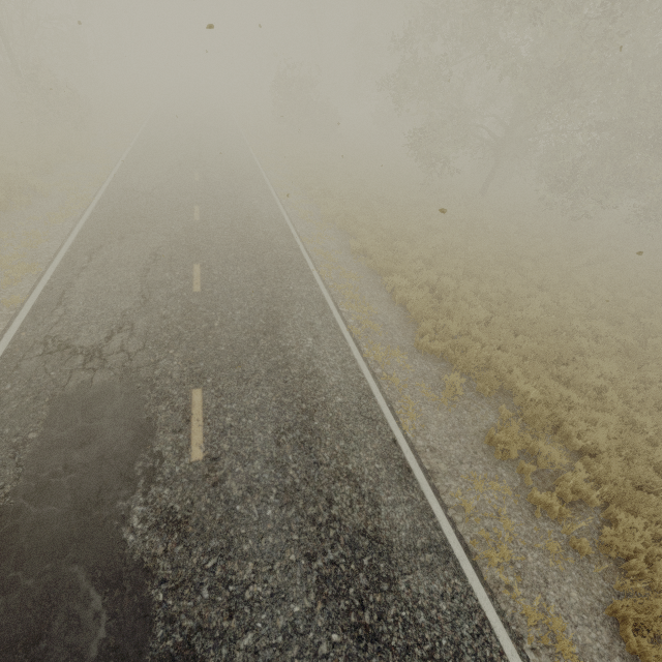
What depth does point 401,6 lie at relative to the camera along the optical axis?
3006 cm

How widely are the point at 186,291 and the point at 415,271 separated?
7.93 metres

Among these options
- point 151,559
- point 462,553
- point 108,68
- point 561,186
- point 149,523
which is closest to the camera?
point 151,559

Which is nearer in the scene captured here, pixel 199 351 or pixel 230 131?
pixel 199 351

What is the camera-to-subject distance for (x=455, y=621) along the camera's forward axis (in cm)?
427

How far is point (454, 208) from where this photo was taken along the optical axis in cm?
1911

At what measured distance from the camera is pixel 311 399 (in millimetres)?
6672

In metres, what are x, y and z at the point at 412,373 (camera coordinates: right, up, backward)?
(1.99, -1.05, -8.09)

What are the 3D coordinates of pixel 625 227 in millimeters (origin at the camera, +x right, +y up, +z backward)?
(19337, 6831, -21750)

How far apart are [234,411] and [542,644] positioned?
5.58 m

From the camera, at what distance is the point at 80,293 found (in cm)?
819

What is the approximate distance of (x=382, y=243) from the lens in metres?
12.8

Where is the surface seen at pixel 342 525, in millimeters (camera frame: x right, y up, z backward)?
(176, -2885, -4898)

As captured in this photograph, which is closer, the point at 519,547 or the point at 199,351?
the point at 519,547

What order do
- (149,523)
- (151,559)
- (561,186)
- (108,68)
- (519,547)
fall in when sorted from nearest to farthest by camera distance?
(151,559)
(149,523)
(519,547)
(561,186)
(108,68)

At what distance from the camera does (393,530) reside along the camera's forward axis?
4996 millimetres

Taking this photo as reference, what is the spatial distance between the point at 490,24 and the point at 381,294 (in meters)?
15.6

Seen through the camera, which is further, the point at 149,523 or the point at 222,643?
the point at 149,523

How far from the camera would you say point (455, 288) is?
447 inches

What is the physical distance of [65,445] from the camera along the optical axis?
5.19m
